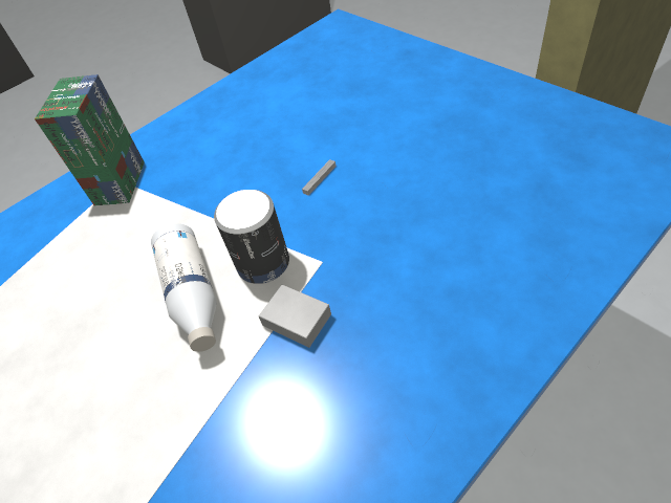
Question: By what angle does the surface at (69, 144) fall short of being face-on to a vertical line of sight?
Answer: 90°

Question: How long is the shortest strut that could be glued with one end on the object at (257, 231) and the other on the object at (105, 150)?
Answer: 0.24 metres

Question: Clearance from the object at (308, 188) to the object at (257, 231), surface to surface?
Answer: 0.10 metres

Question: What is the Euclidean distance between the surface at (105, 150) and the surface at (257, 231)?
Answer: 0.32 metres

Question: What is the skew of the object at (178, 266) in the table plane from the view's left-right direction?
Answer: 67°

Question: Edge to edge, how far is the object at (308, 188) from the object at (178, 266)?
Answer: 0.17 metres

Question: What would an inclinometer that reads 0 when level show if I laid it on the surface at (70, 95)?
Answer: 0°

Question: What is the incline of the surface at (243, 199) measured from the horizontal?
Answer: 0°

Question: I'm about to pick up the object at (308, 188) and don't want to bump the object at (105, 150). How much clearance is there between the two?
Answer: 0.28 metres

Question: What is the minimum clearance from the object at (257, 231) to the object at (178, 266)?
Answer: 0.04 metres

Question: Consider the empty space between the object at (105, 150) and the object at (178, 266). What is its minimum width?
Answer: 0.15 metres

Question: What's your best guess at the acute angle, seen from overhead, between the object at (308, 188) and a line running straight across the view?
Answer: 56°

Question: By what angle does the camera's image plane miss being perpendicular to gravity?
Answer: 40°

